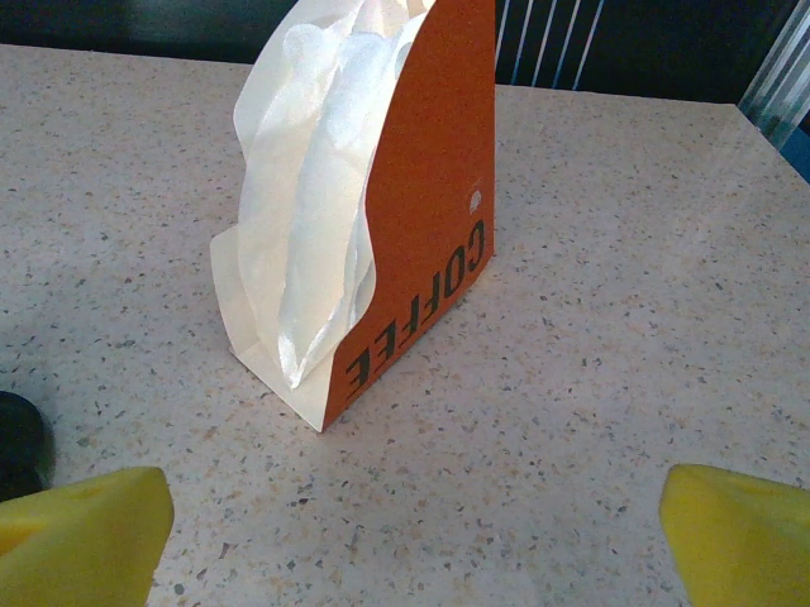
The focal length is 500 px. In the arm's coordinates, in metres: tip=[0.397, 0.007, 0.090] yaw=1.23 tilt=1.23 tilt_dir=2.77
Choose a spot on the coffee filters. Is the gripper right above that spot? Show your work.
Coffee filters: pixel (310, 190)
Where the gripper would land: (389, 603)
Offset right in the picture ≈ -0.031 m
Offset up in the picture ≈ 0.088 m
Picture right, in the arm's axes = (cos(yaw), sin(yaw)) = (cos(1.23), sin(1.23)) = (0.334, 0.942)
Picture up, in the arm's axes = (-sin(yaw), cos(yaw)) = (-0.942, 0.334)
Move = offset right · picture right + offset up · picture up = -0.031 · (0.334, 0.942) + 0.088 · (-0.942, 0.334) = (-0.093, 0.000) m
Target = tip + move = (0.397, 0.007) + (-0.093, 0.000) = (0.304, 0.007) m
Length of the move = √((-0.093)² + 0.000²) = 0.093 m
Lined up (within 0.02 m)? 0.093 ≥ 0.02, so no
